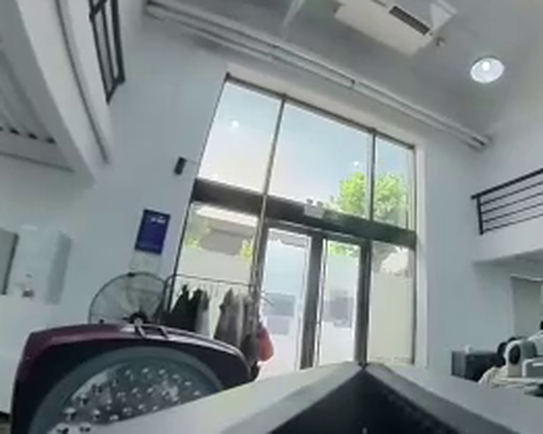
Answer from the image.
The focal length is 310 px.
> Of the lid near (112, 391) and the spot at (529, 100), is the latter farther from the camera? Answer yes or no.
Yes
